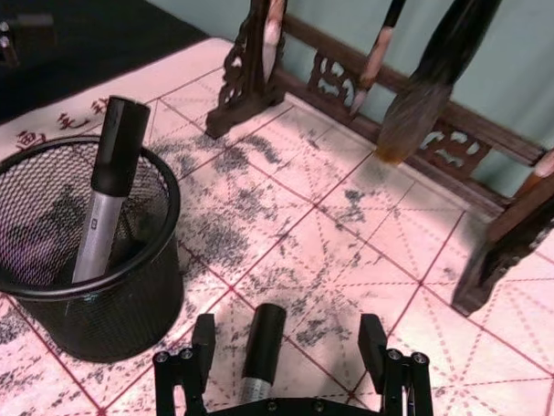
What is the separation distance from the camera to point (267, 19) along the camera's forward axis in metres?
0.262

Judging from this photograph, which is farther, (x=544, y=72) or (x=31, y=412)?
(x=544, y=72)

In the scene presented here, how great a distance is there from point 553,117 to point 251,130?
10.02 inches

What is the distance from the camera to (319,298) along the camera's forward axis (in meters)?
0.248

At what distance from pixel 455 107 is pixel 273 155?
0.155m

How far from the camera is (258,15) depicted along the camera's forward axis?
274 mm

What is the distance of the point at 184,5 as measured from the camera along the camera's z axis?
0.456 m

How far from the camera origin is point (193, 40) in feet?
1.421

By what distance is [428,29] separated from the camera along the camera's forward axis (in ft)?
1.023

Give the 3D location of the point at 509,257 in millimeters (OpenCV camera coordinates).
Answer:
(151, 32, 233)

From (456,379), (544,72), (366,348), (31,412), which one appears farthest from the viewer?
(544,72)

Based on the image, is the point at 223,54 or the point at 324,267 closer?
the point at 324,267

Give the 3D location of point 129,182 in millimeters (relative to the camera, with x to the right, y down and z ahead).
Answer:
(-72, -12, 173)

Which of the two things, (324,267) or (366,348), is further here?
(324,267)

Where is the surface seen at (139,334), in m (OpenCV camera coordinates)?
(-0.075, 0.069, 0.193)

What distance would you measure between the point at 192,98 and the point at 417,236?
253 mm

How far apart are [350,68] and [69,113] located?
254mm

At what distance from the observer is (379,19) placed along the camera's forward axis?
0.332 meters

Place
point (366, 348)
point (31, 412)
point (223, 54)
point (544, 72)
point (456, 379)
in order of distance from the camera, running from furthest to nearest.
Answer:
point (223, 54) → point (544, 72) → point (456, 379) → point (31, 412) → point (366, 348)

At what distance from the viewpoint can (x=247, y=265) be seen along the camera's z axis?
0.255 metres

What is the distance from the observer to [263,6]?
0.881ft

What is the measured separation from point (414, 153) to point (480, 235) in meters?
0.105

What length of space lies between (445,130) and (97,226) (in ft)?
0.730
